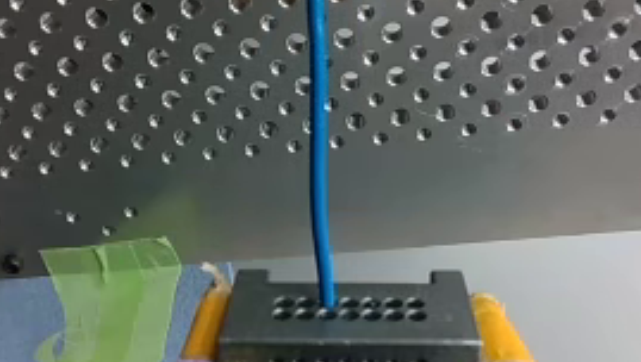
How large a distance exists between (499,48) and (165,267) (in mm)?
204

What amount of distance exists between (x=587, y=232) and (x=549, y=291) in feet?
0.694

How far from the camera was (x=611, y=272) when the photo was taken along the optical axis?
20.95 inches

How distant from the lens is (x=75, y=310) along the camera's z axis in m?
0.398

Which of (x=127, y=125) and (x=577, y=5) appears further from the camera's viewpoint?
(x=127, y=125)

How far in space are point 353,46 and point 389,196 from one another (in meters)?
0.080

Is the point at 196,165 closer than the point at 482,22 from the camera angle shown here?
No

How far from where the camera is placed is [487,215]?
35.1 centimetres

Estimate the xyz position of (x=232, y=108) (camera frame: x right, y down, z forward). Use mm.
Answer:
(-39, -32, 324)

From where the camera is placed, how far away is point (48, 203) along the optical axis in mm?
362

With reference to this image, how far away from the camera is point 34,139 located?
33.9 cm

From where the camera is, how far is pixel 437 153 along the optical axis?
33.1 cm

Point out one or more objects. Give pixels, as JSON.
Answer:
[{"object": "blue cable", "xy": [318, 141]}, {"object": "dark connector", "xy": [349, 329]}]

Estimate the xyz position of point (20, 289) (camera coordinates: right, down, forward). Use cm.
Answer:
(-19.3, 7.0, 46.7)

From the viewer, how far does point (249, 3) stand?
29.7 centimetres

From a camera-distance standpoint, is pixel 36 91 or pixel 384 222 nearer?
pixel 36 91

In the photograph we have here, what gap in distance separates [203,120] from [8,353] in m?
0.259

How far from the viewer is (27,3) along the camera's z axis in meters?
0.301
